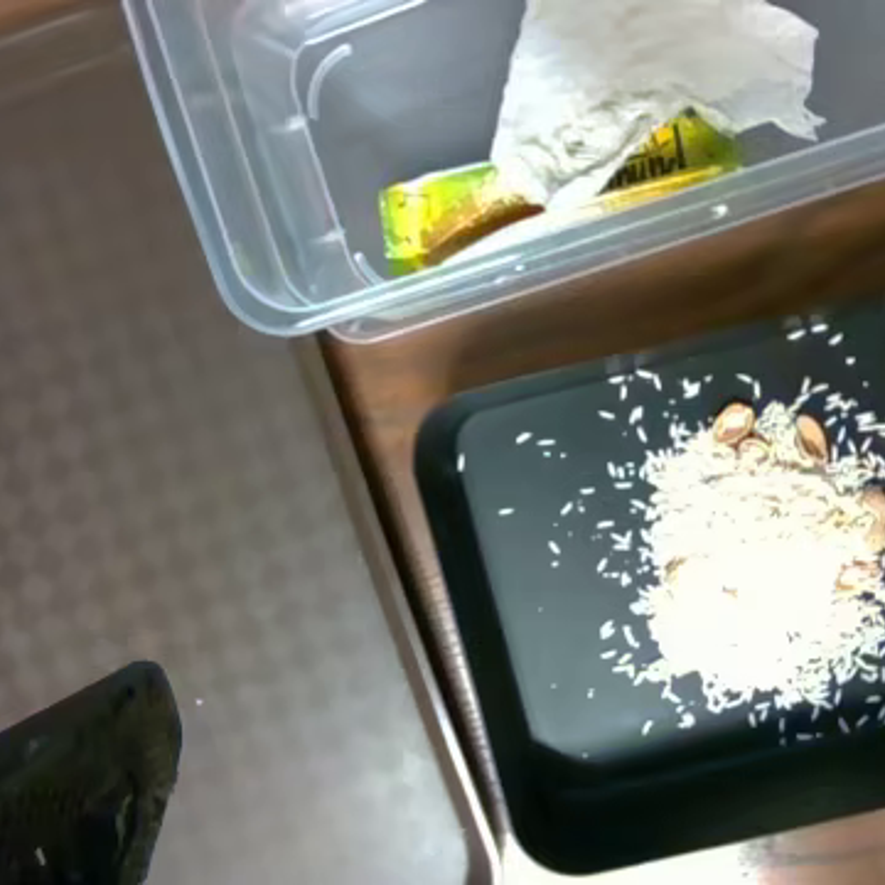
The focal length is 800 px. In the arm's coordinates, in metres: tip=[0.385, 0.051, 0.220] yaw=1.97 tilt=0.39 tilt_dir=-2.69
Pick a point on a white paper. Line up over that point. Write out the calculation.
White paper: pixel (650, 72)
Spot straight below the gripper: (566, 502)
Offset right in the image ≈ 0.028 m
Offset up in the image ≈ 0.160 m
Image right, in the arm's axes = (cos(yaw), sin(yaw)) = (cos(1.97), sin(1.97)) = (-0.389, 0.921)
Image up, in the arm's axes = (-sin(yaw), cos(yaw)) = (-0.921, -0.389)
Move = offset right · image right + offset up · image up = 0.028 · (-0.389, 0.921) + 0.160 · (-0.921, -0.389) = (-0.158, -0.036) m
New position = tip + move = (0.385, 0.051) + (-0.158, -0.036) = (0.227, 0.015) m
Distance to move = √((-0.158)² + (-0.036)²) = 0.162 m
Lined up before the move (within 0.02 m)? 0.162 ≥ 0.02, so no
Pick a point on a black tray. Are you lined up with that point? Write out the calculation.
Black tray: pixel (539, 787)
Spot straight below the gripper: (566, 502)
Offset right in the image ≈ -0.010 m
Offset up in the image ≈ -0.121 m
Image right, in the arm's axes = (cos(yaw), sin(yaw)) = (cos(1.97), sin(1.97)) = (-0.389, 0.921)
Image up, in the arm's axes = (-sin(yaw), cos(yaw)) = (-0.921, -0.389)
Move = offset right · image right + offset up · image up = -0.010 · (-0.389, 0.921) + (-0.121) · (-0.921, -0.389) = (0.115, 0.038) m
New position = tip + move = (0.385, 0.051) + (0.115, 0.038) = (0.500, 0.089) m
Distance to move = √(0.115² + 0.038²) = 0.121 m
Lined up (within 0.02 m)? 0.121 ≥ 0.02, so no
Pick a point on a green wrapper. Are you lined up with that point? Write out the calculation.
Green wrapper: pixel (475, 220)
Spot straight below the gripper: (566, 502)
Offset right in the image ≈ -0.034 m
Offset up in the image ≈ 0.107 m
Image right, in the arm's axes = (cos(yaw), sin(yaw)) = (cos(1.97), sin(1.97)) = (-0.389, 0.921)
Image up, in the arm's axes = (-sin(yaw), cos(yaw)) = (-0.921, -0.389)
Move = offset right · image right + offset up · image up = -0.034 · (-0.389, 0.921) + 0.107 · (-0.921, -0.389) = (-0.085, -0.073) m
New position = tip + move = (0.385, 0.051) + (-0.085, -0.073) = (0.300, -0.022) m
Distance to move = √((-0.085)² + (-0.073)²) = 0.112 m
Lined up (within 0.02 m)? 0.112 ≥ 0.02, so no
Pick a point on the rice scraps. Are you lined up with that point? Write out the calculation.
Rice scraps: pixel (773, 566)
Spot straight below the gripper: (566, 502)
Offset right in the image ≈ 0.084 m
Offset up in the image ≈ -0.026 m
Image right, in the arm's axes = (cos(yaw), sin(yaw)) = (cos(1.97), sin(1.97)) = (-0.389, 0.921)
Image up, in the arm's axes = (-sin(yaw), cos(yaw)) = (-0.921, -0.389)
Move = offset right · image right + offset up · image up = 0.084 · (-0.389, 0.921) + (-0.026) · (-0.921, -0.389) = (-0.009, 0.087) m
New position = tip + move = (0.385, 0.051) + (-0.009, 0.087) = (0.376, 0.138) m
Distance to move = √((-0.009)² + 0.087²) = 0.087 m
Lined up (within 0.02 m)? 0.087 ≥ 0.02, so no
